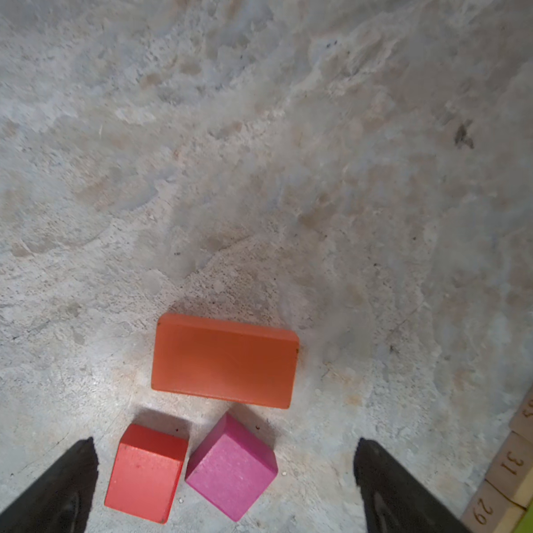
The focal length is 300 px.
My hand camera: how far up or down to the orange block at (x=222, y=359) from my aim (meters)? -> 0.005 m up
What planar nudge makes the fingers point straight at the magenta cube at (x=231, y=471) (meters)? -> 0.005 m right; 0.038 m down
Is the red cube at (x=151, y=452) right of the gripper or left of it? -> Left
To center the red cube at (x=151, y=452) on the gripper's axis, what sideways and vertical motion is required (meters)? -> 0.030 m left; 0.032 m down
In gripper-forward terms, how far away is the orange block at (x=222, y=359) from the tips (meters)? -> Approximately 0.038 m
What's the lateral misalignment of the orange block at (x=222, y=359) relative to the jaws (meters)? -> 0.001 m right
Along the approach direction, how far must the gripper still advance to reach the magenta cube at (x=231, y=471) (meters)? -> Approximately 0.022 m
